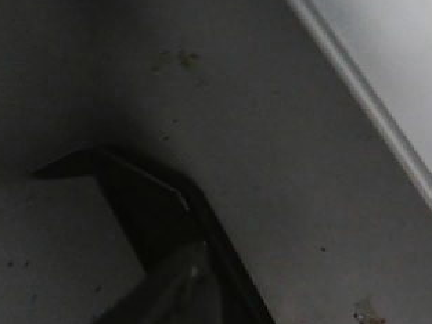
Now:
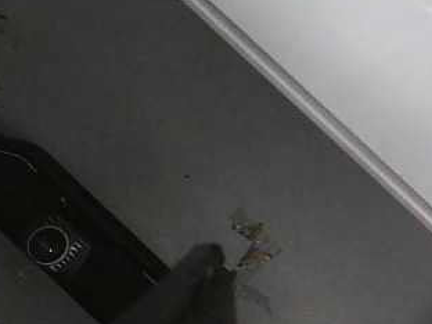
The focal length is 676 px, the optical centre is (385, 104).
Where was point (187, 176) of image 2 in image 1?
[322, 249]
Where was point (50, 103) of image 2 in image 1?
[216, 145]
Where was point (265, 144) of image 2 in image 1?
[406, 236]
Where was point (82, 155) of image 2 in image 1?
[231, 203]
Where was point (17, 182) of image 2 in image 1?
[166, 219]
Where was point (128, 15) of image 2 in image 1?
[306, 76]
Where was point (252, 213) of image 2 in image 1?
[378, 308]
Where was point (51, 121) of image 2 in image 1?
[213, 163]
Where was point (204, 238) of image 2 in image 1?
[323, 319]
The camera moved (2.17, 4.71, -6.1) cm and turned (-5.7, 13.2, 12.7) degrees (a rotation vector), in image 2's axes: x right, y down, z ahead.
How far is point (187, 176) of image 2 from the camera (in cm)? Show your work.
Same point in image 1: (322, 249)
Lens distortion: small
Without the rotation = (322, 249) rotated by (5.7, -13.2, -12.7) degrees = (190, 213)
Shift in y = 213 - 176 = 37 px
Pixels from centre = 213 - 104 = 109 px
Depth = (focal length * move down - pixels from centre * move ahead) / shift = (676 * 4.71 - 109 * (-6.1)) / 37 = (3183.96 - (-664.9)) / 37 = 3848.86 / 37 = 104.0 cm
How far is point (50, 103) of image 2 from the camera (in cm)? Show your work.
Same point in image 1: (216, 145)
Lens distortion: small
Without the rotation = (216, 145) rotated by (5.7, -13.2, -12.7) degrees = (47, 136)
Shift in y = 136 - 103 = 33 px
Pixels from centre = 136 - 104 = 32 px
Depth = (focal length * move down - pixels from centre * move ahead) / shift = (676 * 4.71 - 32 * (-6.1)) / 33 = (3183.96 - (-195.2)) / 33 = 3379.16 / 33 = 102.4 cm
